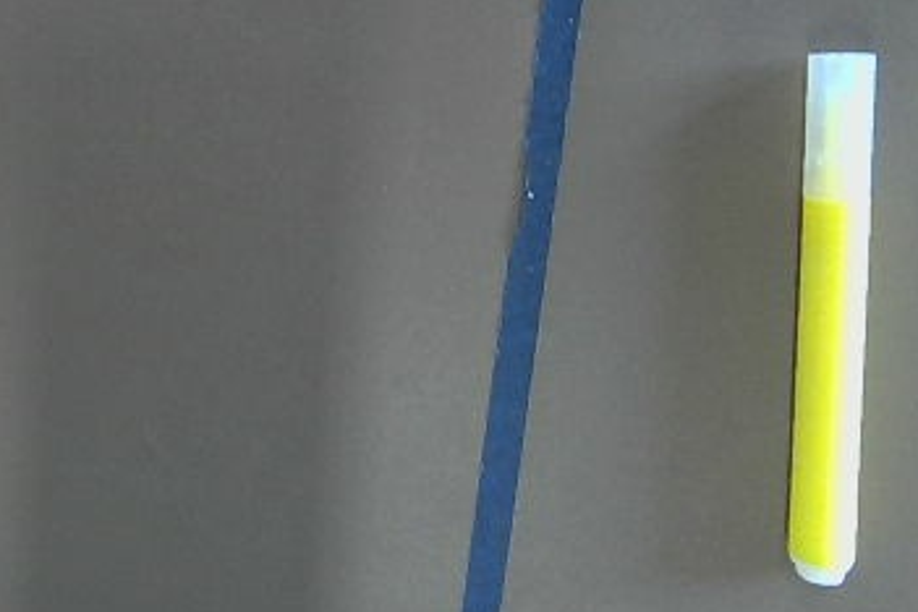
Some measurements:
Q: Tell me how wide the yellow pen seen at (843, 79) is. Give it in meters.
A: approximately 0.015m
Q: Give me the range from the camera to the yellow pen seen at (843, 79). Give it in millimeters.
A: approximately 291mm
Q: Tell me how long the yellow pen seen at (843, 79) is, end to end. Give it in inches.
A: approximately 5.2in
